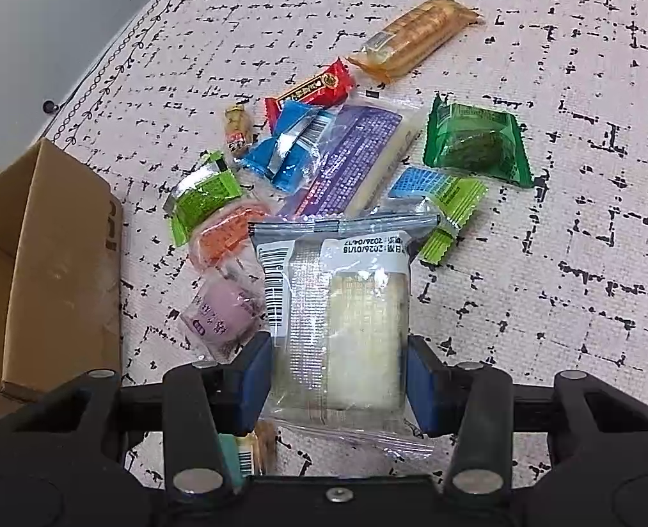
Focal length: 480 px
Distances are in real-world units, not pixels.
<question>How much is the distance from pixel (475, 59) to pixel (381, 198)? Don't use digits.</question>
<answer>Thirteen centimetres.</answer>
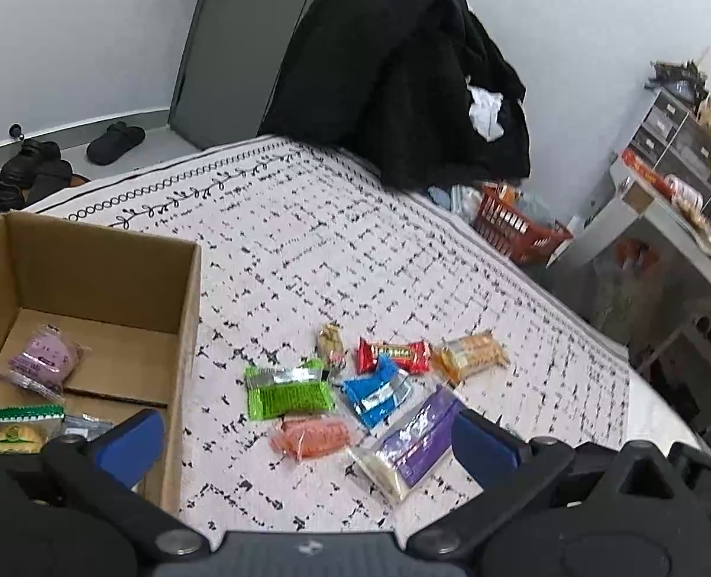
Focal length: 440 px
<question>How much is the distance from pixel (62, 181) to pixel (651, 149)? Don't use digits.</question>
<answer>One hundred forty-four centimetres.</answer>
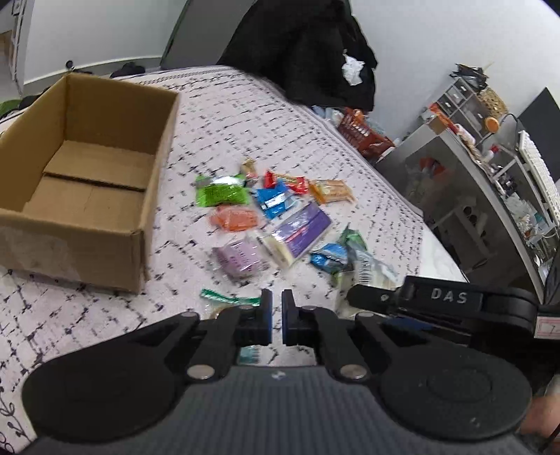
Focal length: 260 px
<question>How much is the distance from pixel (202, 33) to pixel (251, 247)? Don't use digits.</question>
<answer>One hundred forty-four centimetres.</answer>
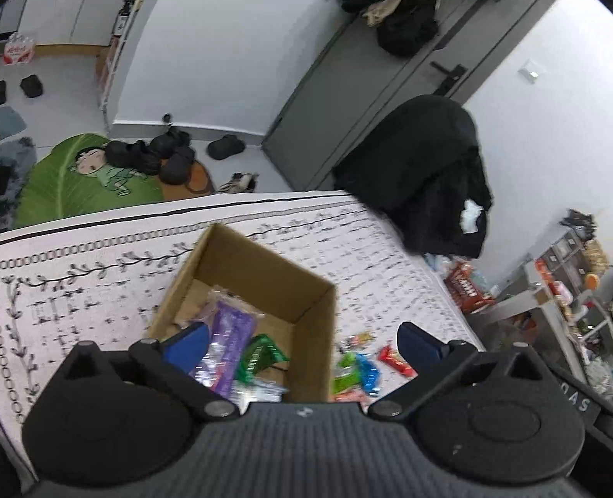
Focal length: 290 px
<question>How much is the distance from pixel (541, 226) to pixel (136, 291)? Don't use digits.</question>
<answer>One hundred eighteen centimetres.</answer>
